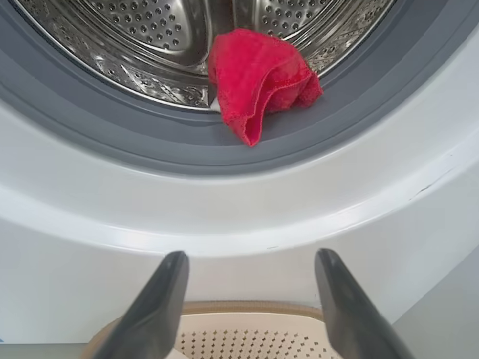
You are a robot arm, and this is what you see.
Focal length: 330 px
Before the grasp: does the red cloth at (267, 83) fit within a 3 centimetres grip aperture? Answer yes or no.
no
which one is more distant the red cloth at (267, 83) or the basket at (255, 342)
Farther: the basket
